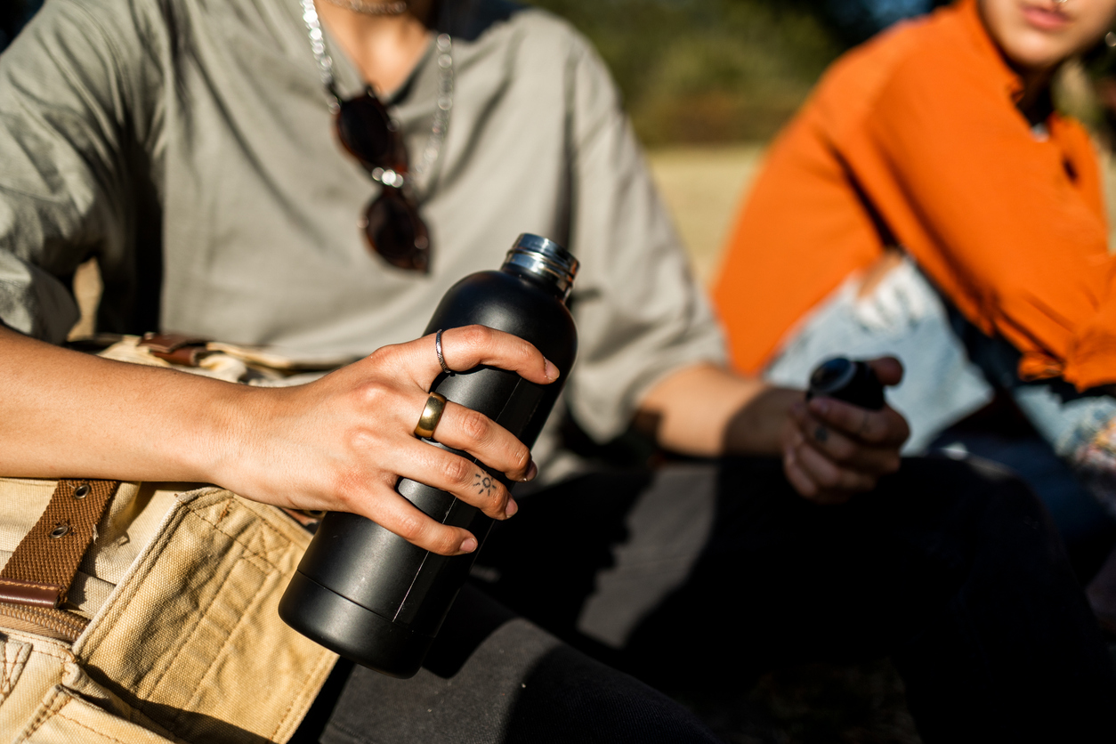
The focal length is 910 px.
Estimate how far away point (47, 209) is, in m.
0.457
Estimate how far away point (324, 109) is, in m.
0.580
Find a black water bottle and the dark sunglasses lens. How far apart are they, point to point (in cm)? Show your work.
Black water bottle: at (383, 566), depth ≈ 38.3 cm
Dark sunglasses lens: at (398, 231), depth ≈ 60.2 cm
Offset in the image plane ≈ 17.9 cm
Depth offset = 60.2 − 38.3 = 21.9 cm
Straight-line distance = √(offset in the image plane² + depth offset²) = √(17.9² + 21.9²) = 28.3 cm
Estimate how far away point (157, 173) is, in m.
0.543
